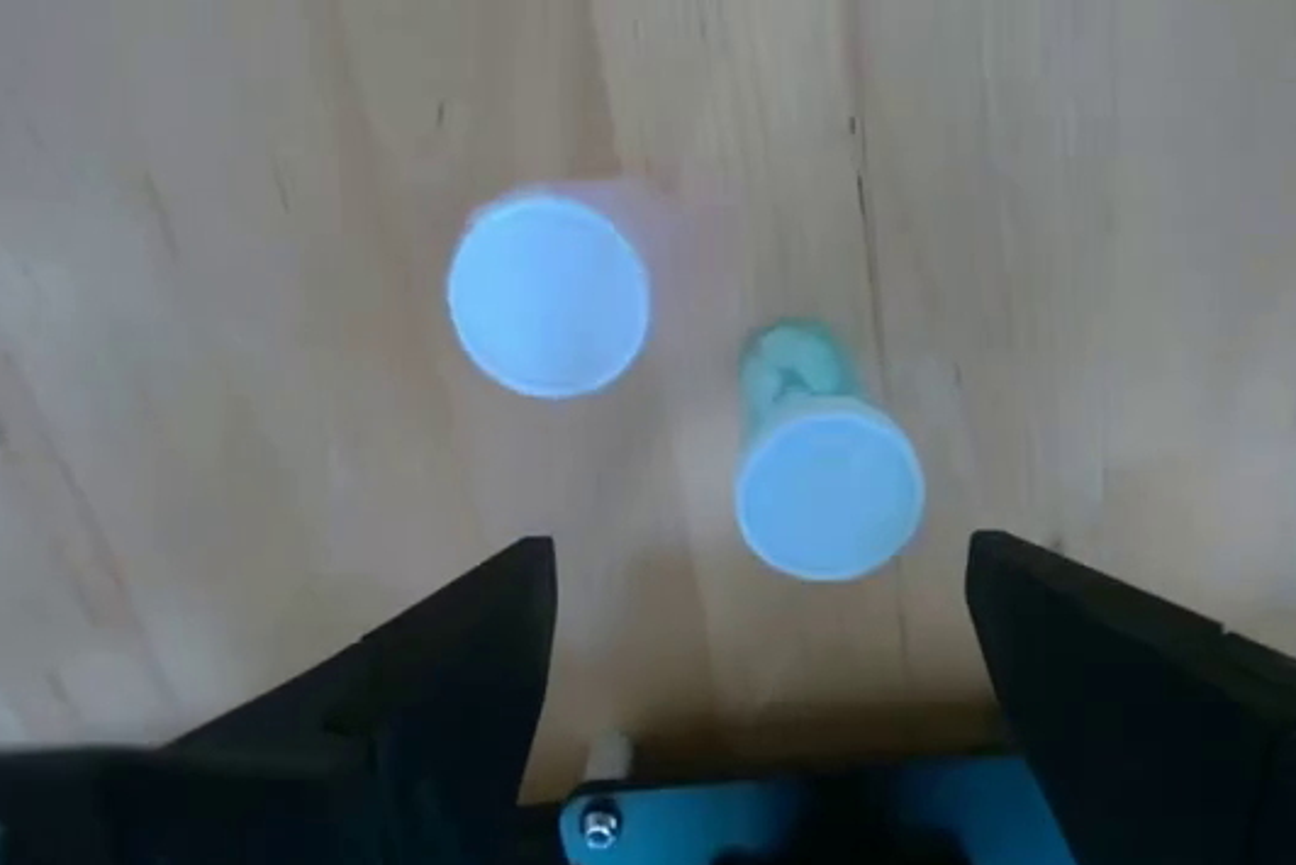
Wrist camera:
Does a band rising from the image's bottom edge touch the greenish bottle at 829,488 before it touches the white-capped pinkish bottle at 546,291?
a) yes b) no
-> a
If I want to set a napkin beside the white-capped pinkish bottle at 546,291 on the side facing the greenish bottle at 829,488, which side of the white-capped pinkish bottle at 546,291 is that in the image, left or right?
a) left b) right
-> b
